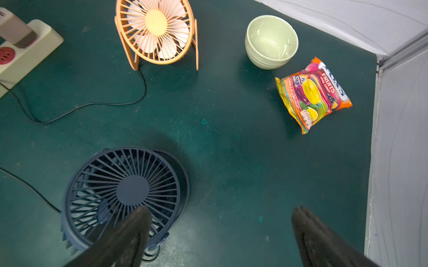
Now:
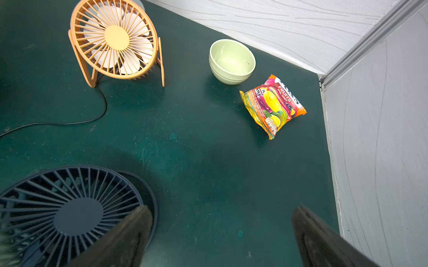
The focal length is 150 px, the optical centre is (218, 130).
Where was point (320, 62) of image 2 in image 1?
[384, 39]
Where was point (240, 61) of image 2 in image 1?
[279, 42]
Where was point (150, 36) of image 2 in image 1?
[187, 19]
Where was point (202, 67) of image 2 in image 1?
[237, 47]
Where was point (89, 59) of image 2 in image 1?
[133, 45]
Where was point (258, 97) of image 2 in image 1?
[296, 86]
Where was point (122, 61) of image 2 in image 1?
[160, 46]
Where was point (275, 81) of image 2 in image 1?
[319, 66]
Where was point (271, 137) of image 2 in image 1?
[304, 132]
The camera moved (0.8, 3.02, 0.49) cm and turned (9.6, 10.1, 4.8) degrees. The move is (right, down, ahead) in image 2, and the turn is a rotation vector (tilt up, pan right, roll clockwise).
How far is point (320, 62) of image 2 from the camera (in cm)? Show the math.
Same point in image 1: (384, 39)
Lens distortion: small, but non-square pixels can throw off triangulation
Depth ≈ 53.2 cm
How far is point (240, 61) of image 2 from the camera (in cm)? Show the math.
Same point in image 1: (279, 42)
Lens distortion: small, but non-square pixels can throw off triangulation
Depth ≈ 42.1 cm
